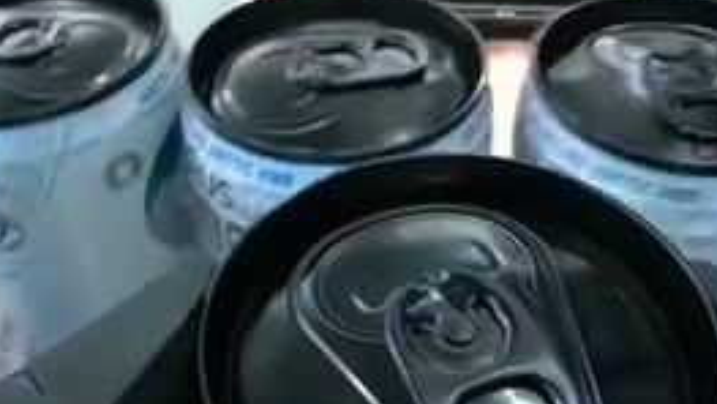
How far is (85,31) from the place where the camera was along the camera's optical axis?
0.562 feet

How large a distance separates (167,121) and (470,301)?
3.45 inches

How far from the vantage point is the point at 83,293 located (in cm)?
17.5

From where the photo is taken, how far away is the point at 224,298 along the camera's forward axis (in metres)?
0.10

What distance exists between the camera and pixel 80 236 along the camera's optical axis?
167 millimetres

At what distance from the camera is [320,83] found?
15.4 centimetres

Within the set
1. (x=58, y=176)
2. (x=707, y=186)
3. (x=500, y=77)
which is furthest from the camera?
(x=500, y=77)

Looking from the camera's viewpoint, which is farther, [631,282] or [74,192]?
[74,192]

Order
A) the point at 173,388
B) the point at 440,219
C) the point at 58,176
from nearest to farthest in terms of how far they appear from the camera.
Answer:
the point at 173,388
the point at 440,219
the point at 58,176

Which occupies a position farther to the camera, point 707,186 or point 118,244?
point 118,244

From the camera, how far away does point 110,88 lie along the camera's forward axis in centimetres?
15.7

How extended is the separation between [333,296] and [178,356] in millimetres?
21

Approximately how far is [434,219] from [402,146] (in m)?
0.03

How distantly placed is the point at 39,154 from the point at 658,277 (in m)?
0.10

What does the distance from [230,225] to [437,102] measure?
0.136 feet

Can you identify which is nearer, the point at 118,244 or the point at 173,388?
the point at 173,388

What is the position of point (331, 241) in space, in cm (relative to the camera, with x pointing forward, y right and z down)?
(10.6, -0.3, 0.5)

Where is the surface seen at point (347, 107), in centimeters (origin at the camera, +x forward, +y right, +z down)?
(15.0, -0.2, -1.6)

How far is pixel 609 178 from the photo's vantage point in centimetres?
14.0

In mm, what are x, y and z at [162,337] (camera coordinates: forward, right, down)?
(83, -18, 12)

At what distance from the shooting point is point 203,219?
0.544ft

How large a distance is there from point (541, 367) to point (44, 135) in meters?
0.10

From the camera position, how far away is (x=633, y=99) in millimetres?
148
